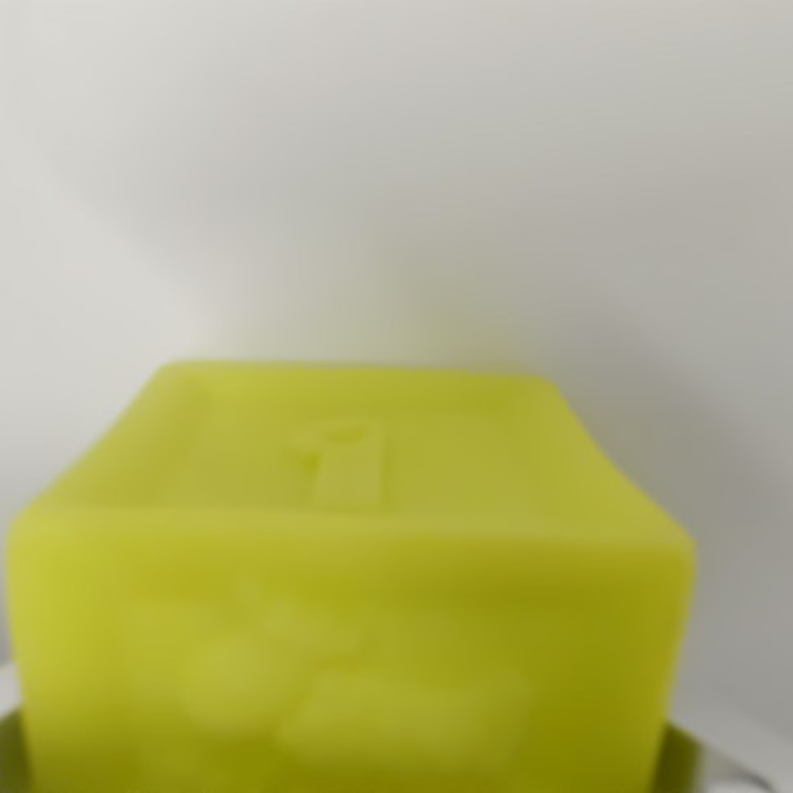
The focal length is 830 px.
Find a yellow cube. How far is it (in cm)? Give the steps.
Position in the image: (311, 579)
Edges: (10, 578), (689, 578)
Apparent size = 689 - 10 = 679 px
Real size ~ 5.5 cm
Distance from the camera = focal length * real size / apparent size = 830 * 5.5 / 679 = 6.7 cm
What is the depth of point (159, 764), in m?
0.07
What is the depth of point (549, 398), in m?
0.11
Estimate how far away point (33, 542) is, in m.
0.07
